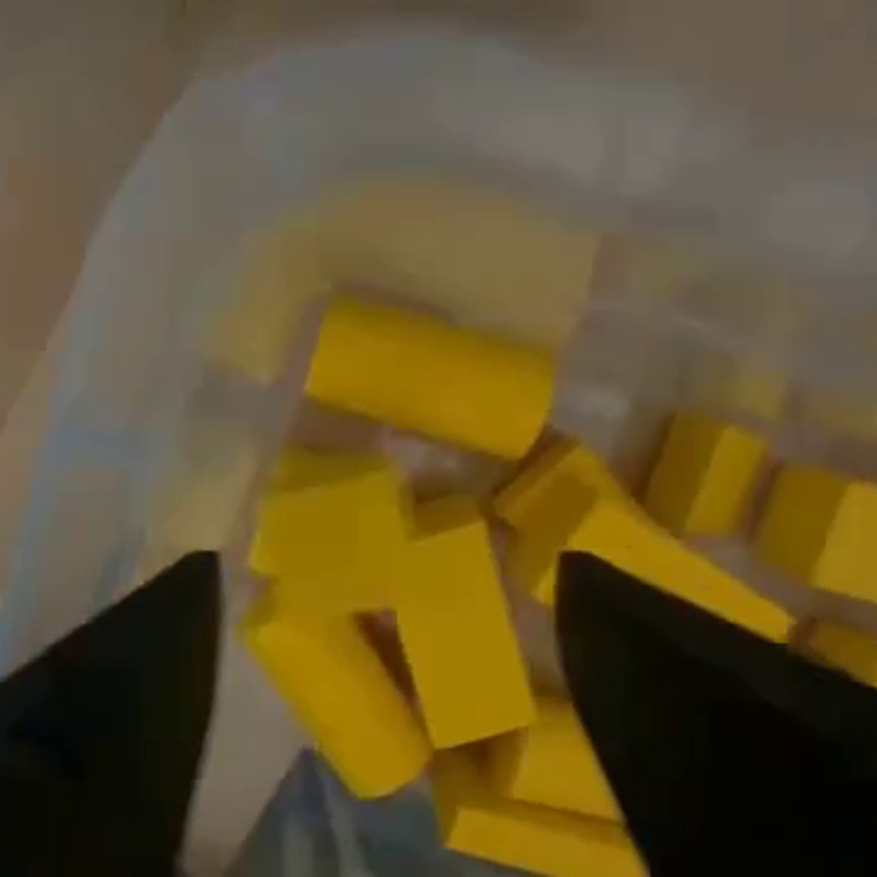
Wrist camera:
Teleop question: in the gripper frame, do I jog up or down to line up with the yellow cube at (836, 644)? down
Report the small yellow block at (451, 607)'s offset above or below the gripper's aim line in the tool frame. down 5.5 centimeters
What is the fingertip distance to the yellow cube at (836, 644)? about 18.1 centimeters
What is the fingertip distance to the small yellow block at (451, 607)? about 10.3 centimeters
